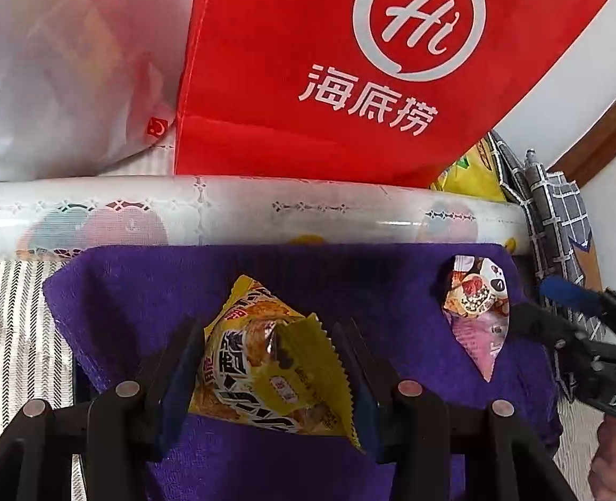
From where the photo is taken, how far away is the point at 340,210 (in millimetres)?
193

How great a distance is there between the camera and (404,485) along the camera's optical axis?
0.156 ft

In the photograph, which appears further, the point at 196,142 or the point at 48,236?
the point at 196,142

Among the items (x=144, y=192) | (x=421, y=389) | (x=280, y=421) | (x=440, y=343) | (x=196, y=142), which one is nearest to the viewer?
(x=421, y=389)

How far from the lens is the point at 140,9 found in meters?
0.155

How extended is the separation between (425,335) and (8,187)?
27.3cm

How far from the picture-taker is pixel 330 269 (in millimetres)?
190

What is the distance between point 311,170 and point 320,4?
121 mm

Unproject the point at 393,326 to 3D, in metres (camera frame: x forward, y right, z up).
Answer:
(0.209, 0.058, -0.050)

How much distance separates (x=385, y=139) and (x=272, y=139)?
8.0cm

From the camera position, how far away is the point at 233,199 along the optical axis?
0.164m

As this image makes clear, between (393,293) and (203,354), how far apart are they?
0.480 ft

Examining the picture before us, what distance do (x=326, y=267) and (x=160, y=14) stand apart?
0.727 feet

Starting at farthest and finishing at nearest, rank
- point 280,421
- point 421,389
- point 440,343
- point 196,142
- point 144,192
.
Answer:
point 440,343
point 196,142
point 144,192
point 280,421
point 421,389

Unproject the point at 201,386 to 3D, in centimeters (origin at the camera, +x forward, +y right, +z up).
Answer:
(10.1, -3.5, -4.7)

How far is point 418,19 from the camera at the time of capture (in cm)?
13.6

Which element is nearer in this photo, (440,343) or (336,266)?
(336,266)

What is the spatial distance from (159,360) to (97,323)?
2.30 inches

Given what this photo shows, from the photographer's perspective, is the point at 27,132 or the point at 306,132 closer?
the point at 27,132

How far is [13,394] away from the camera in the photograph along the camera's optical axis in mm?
102

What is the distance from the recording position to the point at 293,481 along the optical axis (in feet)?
0.454

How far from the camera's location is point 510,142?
1.411 feet

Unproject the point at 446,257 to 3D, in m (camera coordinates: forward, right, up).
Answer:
(0.231, 0.104, -0.006)
